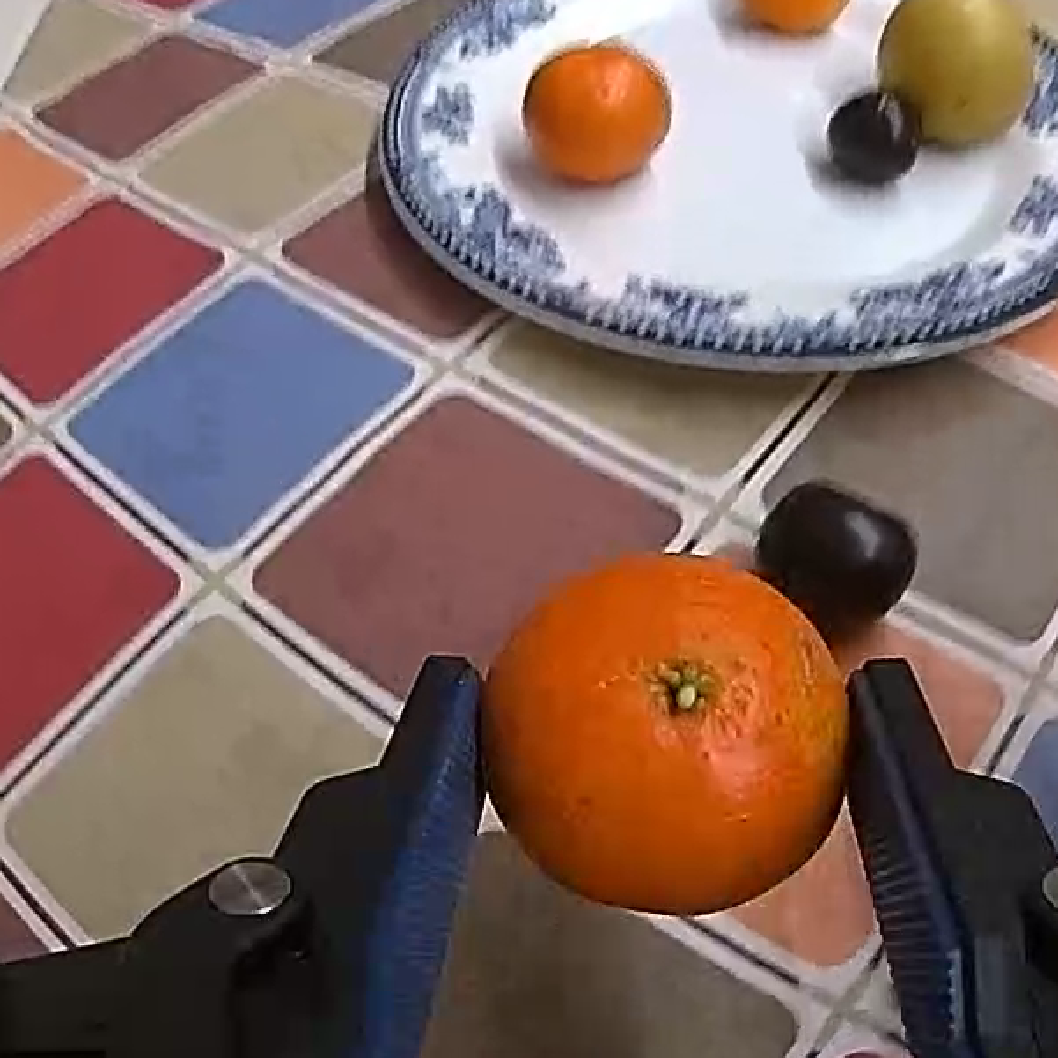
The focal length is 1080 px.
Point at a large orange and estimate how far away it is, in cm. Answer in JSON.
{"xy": [669, 754], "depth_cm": 10.2}
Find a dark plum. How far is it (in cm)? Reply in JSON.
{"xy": [837, 551], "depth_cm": 19.4}
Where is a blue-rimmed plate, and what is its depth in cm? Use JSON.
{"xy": [678, 319], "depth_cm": 24.5}
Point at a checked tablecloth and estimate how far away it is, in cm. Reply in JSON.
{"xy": [256, 398], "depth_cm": 24.6}
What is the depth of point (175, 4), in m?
0.382
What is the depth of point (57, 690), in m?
0.194
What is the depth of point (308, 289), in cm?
27.1
